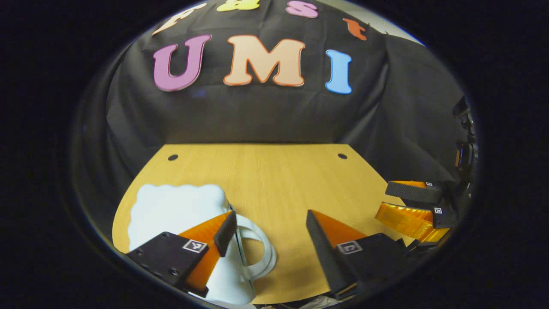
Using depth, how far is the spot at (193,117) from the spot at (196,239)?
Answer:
63.3 cm.
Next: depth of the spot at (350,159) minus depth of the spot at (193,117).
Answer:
10.8 cm.
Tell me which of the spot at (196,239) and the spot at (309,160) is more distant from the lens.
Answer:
The spot at (309,160).
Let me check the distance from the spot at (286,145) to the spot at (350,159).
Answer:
35.1 cm.
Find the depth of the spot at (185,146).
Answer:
62.0 cm.
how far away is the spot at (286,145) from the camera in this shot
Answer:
70.8 cm.
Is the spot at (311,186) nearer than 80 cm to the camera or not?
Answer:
Yes.
